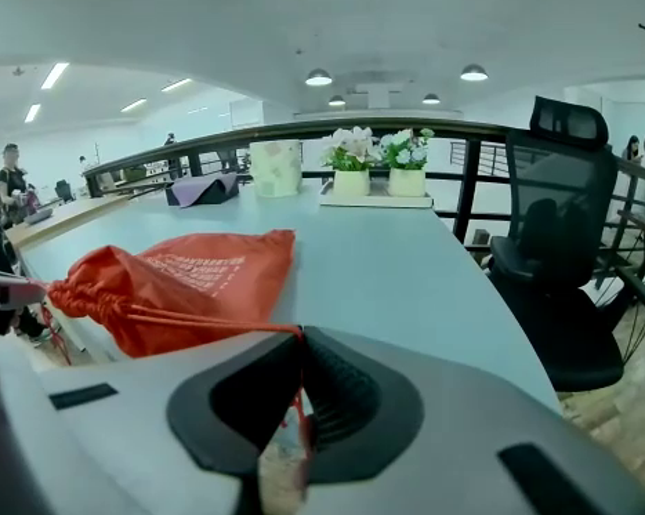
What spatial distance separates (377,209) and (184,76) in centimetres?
334.9

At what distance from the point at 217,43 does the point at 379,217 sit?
366.8 centimetres

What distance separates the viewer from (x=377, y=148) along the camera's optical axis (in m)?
0.471

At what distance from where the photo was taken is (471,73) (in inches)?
95.40

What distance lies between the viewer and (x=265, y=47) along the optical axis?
2.663m

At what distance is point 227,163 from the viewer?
12.399ft

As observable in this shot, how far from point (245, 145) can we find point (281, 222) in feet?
2.185

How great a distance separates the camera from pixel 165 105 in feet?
12.676

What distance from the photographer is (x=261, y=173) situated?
0.620m

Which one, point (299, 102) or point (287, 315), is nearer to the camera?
point (287, 315)

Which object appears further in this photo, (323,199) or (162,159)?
(162,159)

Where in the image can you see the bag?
(178, 285)

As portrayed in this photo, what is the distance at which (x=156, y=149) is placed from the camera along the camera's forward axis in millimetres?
938

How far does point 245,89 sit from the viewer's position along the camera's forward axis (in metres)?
2.971

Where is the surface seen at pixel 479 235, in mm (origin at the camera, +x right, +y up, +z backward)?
(1833, 206, -2122)

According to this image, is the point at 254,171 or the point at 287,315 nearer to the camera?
the point at 287,315

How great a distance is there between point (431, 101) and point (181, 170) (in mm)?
6109

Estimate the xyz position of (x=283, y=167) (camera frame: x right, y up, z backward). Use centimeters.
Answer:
(-12.2, 28.5, -61.4)
